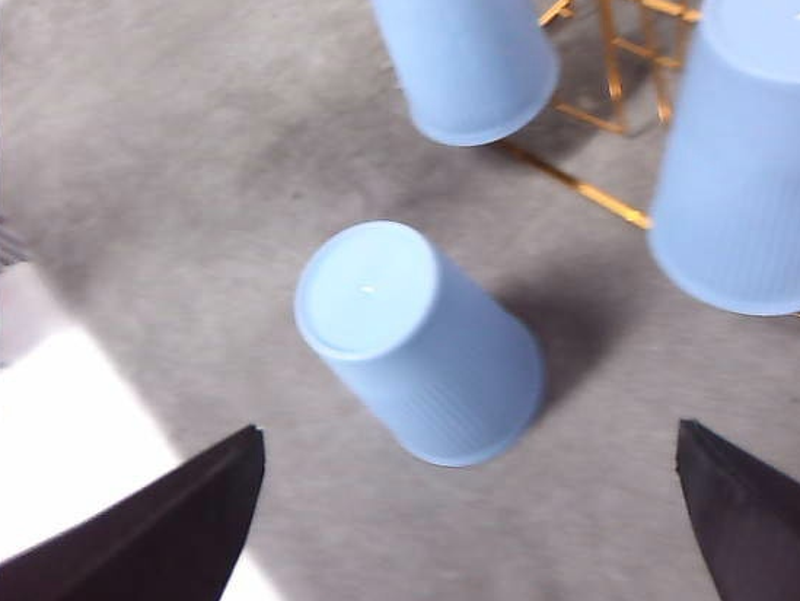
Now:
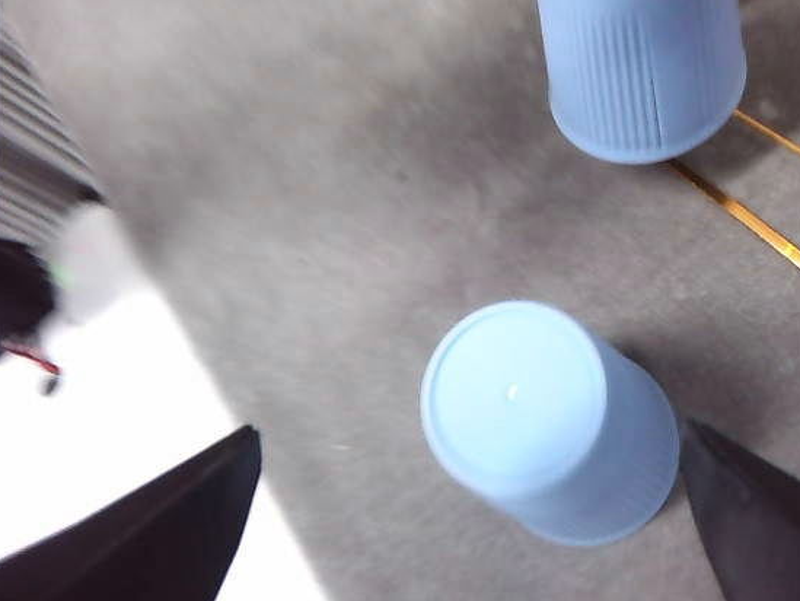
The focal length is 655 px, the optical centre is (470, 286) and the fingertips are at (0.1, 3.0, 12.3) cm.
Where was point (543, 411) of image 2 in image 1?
[391, 296]
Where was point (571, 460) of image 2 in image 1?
[411, 324]
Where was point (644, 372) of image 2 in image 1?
[507, 311]
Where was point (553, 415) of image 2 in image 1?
[398, 297]
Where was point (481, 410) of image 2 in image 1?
[344, 306]
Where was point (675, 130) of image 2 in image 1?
[504, 112]
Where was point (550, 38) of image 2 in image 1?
[393, 44]
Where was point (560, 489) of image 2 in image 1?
[404, 351]
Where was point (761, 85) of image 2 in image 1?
[578, 86]
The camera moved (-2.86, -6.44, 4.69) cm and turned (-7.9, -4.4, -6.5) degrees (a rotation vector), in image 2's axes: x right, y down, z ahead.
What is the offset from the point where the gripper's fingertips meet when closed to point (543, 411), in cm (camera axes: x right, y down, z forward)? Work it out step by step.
In image 1: (391, 296)
Lens distortion: small
Without the rotation = (391, 296) rotated by (7.9, 4.4, 6.5) degrees = (446, 199)
Shift in y = 199 - 411 = -212 px
Pixels from centre = 199 - 286 = -87 px
Depth = (focal length × move down - pixels from centre × move ahead) / shift = (655 × (-6.44) - (-87) × 4.69) / (-212) = (-4218.2 - (-408.03)) / (-212) = -3810.17 / (-212) = 18.0 cm
Right of the camera = (x - centre x) × depth / focal length = (543 - 470) × 18.0 / 655 = 2.0 cm
Down from the camera = (y - centre y) × depth / focal length = (411 - 286) × 18.0 / 655 = 3.4 cm
Offset = (right, down, depth) - fingertips = (2.0, 3.4, 18.0) - (0.1, 3.0, 12.3) = (1.9, 0.4, 5.7) cm
Between the fingers? no
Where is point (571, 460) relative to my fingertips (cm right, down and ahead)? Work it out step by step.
In image 1: (411, 324)
Lens distortion: small
Without the rotation = (411, 324) rotated by (7.9, 4.4, 6.5) degrees = (463, 230)
Shift in y = 230 - 460 = -230 px
Pixels from centre = 230 - 286 = -56 px
Depth = (focal length × move down - pixels from centre × move ahead) / shift = (655 × (-6.44) - (-56) × 4.69) / (-230) = (-4218.2 - (-262.64)) / (-230) = -3955.56 / (-230) = 17.2 cm
Right of the camera = (x - centre x) × depth / focal length = (571 - 470) × 17.2 / 655 = 2.7 cm
Down from the camera = (y - centre y) × depth / focal length = (460 - 286) × 17.2 / 655 = 4.6 cm
Offset = (right, down, depth) - fingertips = (2.7, 4.6, 17.2) - (0.1, 3.0, 12.3) = (2.6, 1.6, 4.9) cm
Between the fingers? no
